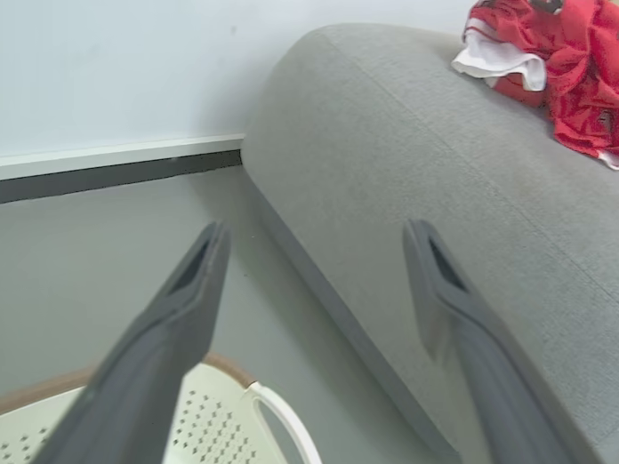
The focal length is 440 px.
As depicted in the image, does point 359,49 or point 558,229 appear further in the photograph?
point 359,49

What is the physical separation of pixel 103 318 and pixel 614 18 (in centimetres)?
63.7

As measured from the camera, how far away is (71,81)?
50.3cm

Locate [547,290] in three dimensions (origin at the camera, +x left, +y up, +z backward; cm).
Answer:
(-20.2, -5.0, -36.3)

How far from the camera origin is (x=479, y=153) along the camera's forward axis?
41.6cm

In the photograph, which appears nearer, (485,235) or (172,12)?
(485,235)

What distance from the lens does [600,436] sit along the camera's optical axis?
0.36 meters

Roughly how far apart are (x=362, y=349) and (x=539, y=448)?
0.46 m

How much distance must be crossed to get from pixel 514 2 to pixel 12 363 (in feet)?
2.10

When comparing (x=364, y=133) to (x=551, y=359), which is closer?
(x=551, y=359)

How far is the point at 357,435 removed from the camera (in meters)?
0.52

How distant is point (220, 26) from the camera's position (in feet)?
1.88

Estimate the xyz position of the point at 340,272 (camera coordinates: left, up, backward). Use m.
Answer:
(-0.036, -0.047, -0.505)

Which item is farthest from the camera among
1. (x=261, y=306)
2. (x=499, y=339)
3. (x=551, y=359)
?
(x=261, y=306)

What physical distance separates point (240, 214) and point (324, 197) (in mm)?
224

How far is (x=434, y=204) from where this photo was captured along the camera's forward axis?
1.360 ft

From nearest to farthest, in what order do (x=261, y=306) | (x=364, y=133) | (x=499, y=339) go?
1. (x=499, y=339)
2. (x=364, y=133)
3. (x=261, y=306)

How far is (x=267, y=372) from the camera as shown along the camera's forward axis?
0.53m

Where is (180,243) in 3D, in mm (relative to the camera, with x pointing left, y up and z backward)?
(181, -16, -615)

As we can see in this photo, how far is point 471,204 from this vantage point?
1.312 ft

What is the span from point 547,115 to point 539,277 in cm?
21.6

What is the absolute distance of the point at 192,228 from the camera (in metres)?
0.64

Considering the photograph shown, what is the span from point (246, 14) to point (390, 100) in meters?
0.26
